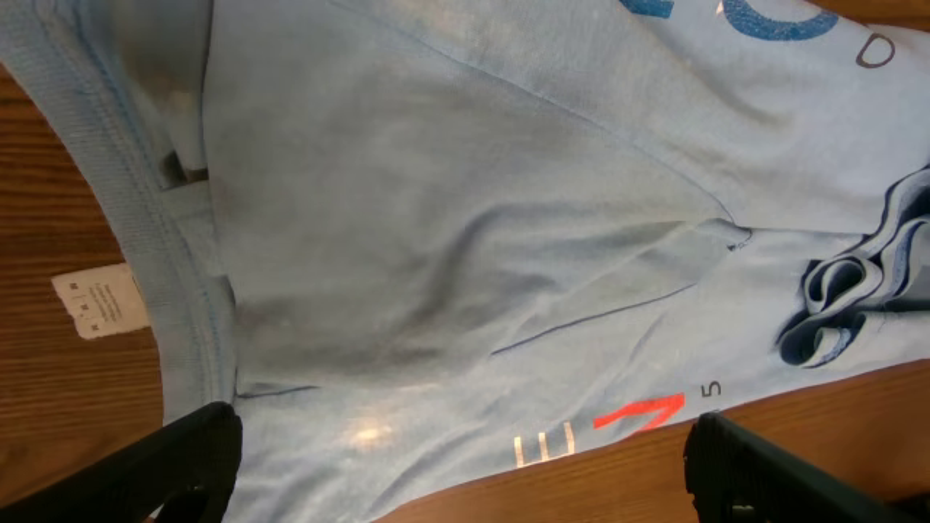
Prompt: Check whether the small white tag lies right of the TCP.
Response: no

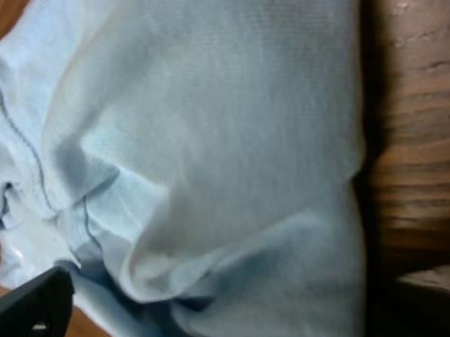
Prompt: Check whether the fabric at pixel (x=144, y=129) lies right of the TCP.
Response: no

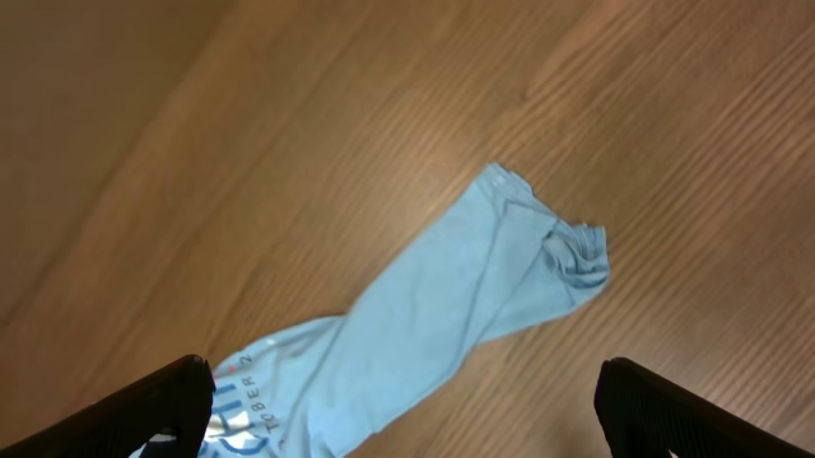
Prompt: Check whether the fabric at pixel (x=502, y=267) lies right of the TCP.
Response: yes

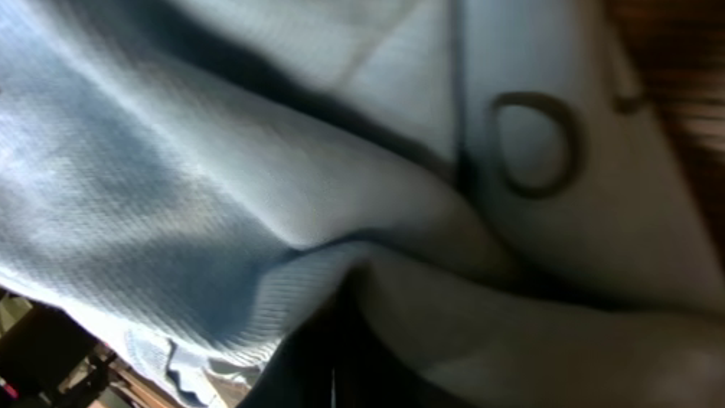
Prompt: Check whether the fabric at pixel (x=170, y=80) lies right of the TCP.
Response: no

